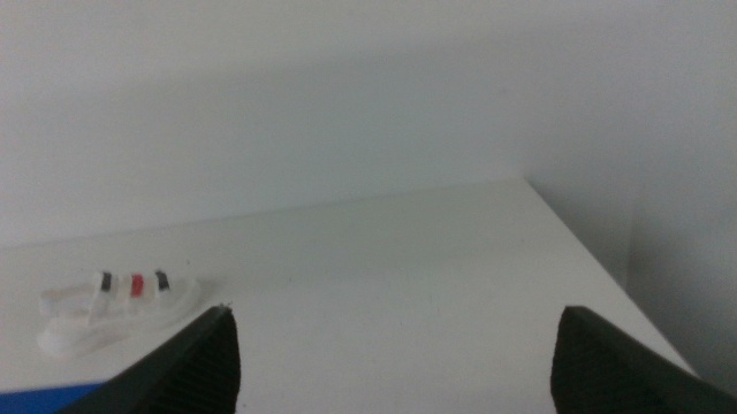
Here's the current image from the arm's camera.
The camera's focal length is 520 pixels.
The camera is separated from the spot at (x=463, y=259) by 50 centimeters.
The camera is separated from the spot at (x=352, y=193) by 66 centimeters.
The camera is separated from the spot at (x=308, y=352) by 41 centimeters.
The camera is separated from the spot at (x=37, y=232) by 66 centimeters.
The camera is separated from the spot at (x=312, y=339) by 42 centimeters.
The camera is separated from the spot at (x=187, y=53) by 58 centimeters.
